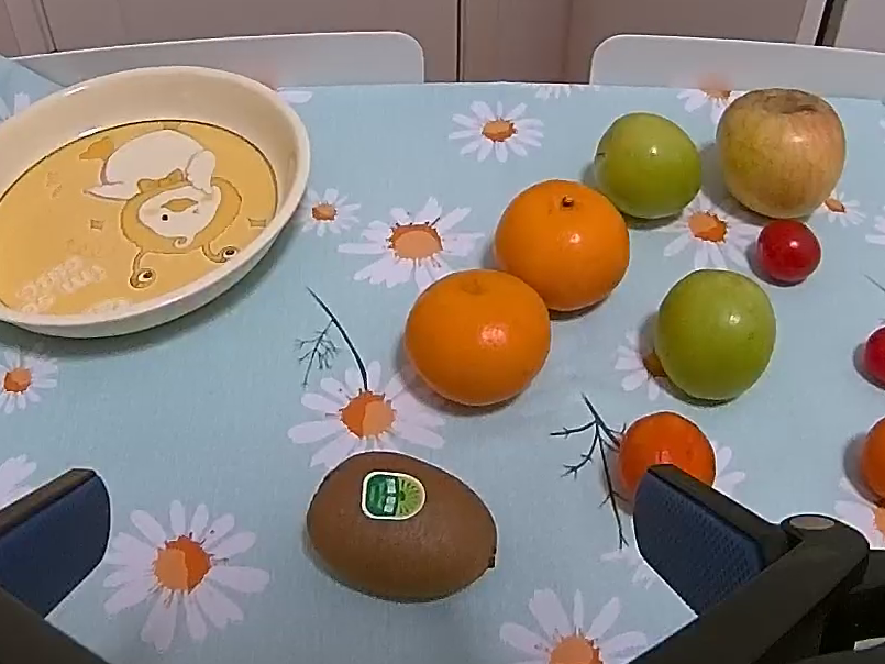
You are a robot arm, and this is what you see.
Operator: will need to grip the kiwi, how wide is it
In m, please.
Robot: 0.067 metres
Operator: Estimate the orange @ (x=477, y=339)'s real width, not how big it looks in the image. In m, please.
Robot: 0.056 metres
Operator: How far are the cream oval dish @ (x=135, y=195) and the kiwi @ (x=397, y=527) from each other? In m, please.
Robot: 0.254 metres
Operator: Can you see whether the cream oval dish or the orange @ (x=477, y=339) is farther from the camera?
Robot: The cream oval dish
